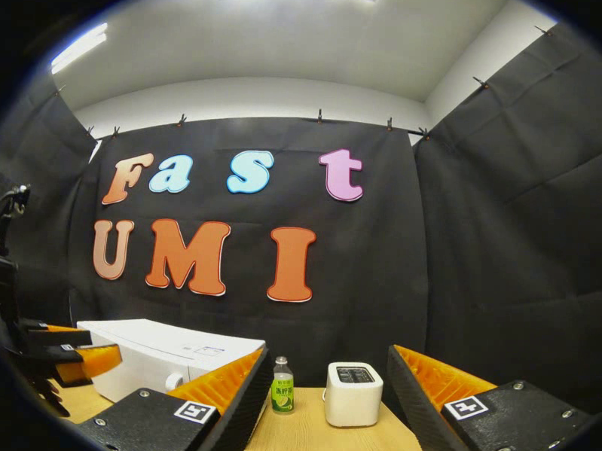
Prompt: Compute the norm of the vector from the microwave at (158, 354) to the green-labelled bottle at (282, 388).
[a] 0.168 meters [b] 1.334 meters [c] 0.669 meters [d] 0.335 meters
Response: [d] 0.335 meters

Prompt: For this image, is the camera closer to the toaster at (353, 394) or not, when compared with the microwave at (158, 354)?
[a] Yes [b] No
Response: [b] No

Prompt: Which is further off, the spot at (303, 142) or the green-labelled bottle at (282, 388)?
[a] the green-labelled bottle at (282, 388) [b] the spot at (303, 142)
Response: [b] the spot at (303, 142)

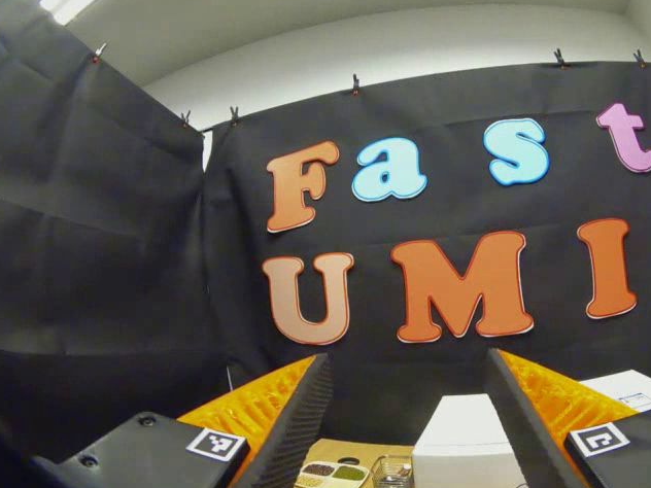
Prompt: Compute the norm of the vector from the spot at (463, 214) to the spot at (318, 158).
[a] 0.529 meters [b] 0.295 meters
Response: [a] 0.529 meters

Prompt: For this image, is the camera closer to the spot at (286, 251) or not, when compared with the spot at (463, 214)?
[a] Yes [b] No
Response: [b] No

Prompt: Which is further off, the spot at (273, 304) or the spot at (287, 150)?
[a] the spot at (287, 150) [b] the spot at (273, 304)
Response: [a] the spot at (287, 150)

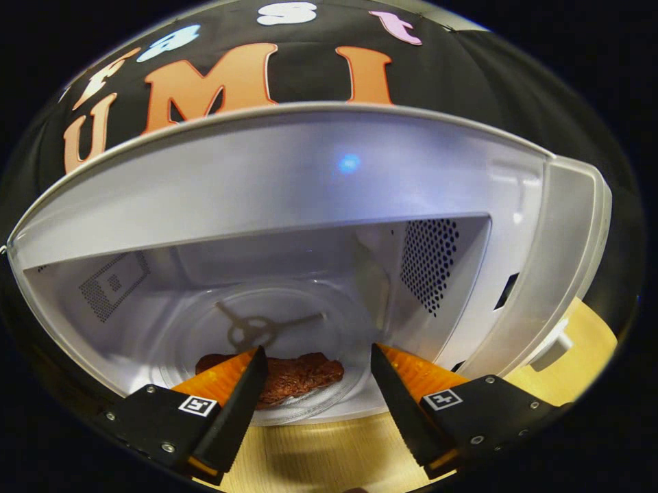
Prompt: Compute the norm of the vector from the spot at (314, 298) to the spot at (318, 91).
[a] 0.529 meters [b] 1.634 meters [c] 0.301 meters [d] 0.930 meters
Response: [a] 0.529 meters

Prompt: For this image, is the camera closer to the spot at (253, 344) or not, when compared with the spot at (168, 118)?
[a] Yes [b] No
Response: [a] Yes

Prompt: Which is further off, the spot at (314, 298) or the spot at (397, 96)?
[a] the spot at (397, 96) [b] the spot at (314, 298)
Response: [a] the spot at (397, 96)

